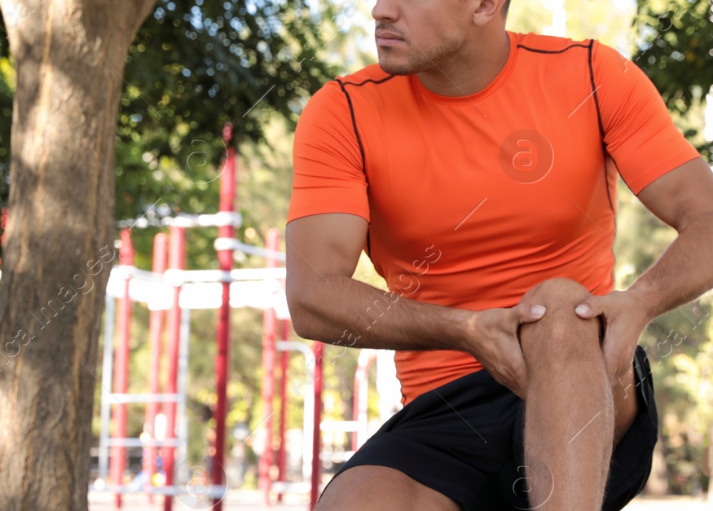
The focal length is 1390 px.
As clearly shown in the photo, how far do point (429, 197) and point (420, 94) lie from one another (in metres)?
0.32

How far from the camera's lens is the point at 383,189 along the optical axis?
11.7 ft

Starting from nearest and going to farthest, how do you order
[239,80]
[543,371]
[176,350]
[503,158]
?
[543,371] < [503,158] < [239,80] < [176,350]

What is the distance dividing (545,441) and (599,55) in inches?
45.6

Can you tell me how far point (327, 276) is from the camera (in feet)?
11.0

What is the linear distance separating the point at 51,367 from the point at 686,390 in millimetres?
36760

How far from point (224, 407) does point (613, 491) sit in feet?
37.0

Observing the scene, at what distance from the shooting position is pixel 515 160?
3.55 metres

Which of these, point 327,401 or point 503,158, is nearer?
point 503,158

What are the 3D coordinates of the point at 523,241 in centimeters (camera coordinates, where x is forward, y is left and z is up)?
(354, -42, 3)

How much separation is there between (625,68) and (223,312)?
446 inches

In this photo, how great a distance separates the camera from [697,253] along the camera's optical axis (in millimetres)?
3220

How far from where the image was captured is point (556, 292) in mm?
3025

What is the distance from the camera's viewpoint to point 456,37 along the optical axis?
11.7ft

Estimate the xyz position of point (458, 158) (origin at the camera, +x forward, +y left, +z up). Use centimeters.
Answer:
(356, -26, 25)

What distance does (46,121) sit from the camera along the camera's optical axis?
5.75 meters

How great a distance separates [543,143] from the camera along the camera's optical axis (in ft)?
11.7

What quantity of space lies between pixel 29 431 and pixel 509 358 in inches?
119

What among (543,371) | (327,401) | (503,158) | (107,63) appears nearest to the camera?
(543,371)

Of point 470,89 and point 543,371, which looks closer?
point 543,371

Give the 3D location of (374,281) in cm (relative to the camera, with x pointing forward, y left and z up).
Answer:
(1814, -23, -34)

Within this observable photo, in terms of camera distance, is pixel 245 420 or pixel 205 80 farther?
pixel 245 420

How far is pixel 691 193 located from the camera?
3.39m
